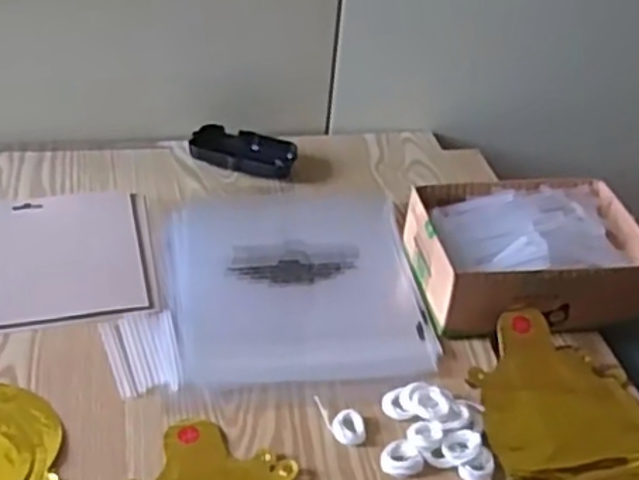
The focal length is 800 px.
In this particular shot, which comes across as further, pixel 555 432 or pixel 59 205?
pixel 59 205

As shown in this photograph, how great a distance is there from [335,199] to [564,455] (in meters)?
0.343

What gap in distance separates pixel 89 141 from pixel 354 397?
42.5 centimetres

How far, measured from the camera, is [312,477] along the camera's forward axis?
0.564m

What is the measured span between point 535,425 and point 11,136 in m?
0.590

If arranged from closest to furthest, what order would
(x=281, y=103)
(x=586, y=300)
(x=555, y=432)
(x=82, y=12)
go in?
(x=555, y=432)
(x=586, y=300)
(x=82, y=12)
(x=281, y=103)

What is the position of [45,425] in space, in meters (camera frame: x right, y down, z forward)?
(-0.199, 0.135, 0.576)

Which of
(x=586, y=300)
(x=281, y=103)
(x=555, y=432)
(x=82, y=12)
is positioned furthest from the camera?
(x=281, y=103)

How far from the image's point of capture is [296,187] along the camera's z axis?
0.844 m

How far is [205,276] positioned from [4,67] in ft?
0.998

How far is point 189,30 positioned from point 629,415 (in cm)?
53.3

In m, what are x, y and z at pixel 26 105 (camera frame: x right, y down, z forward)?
(-0.302, -0.139, 0.814)

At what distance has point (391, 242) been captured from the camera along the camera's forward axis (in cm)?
75.9

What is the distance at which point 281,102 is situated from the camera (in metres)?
0.871

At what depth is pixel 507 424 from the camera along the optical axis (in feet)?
2.022

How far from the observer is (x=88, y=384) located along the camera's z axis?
0.609 metres

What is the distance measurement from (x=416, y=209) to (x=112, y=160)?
13.29 inches

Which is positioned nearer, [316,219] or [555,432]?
[555,432]

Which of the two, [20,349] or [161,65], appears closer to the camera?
[20,349]

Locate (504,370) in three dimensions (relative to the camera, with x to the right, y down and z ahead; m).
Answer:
(0.146, 0.103, 0.641)

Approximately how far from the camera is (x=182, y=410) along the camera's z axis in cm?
59.8

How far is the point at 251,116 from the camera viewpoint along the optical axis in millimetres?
869

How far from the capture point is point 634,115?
3.366 ft
